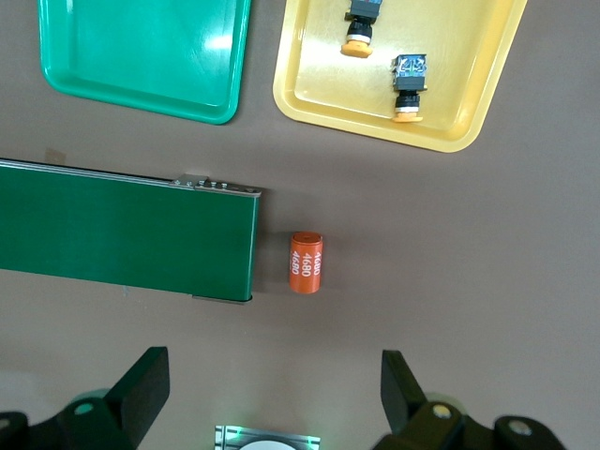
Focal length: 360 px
Operator: How far back from the lens is the yellow tray? Tell me briefly.
Robot: Measured from the camera, the yellow tray is 46.9 centimeters away.
Operator: Can you tell whether the cylinder is broader than 3 centimeters?
Robot: Yep.
Operator: How long is it, the cylinder? Tell me briefly.
Robot: Taking its longest dimension, the cylinder measures about 8.9 centimeters.
Operator: Give the depth of the cylinder relative to the camera. Tell me briefly.
Robot: The depth of the cylinder is 50.5 centimeters.
